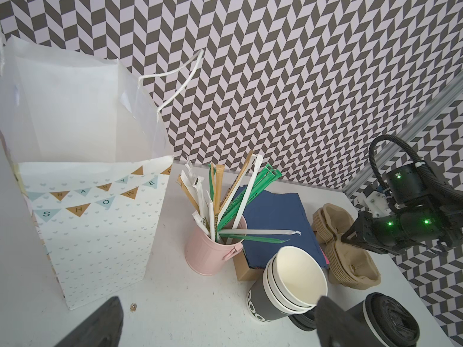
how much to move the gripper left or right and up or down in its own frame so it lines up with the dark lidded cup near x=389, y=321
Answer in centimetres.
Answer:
Shift 30.6 centimetres to the right and 25.4 centimetres down.
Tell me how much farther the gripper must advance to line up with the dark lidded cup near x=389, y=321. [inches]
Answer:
That'd be 5.7 inches.
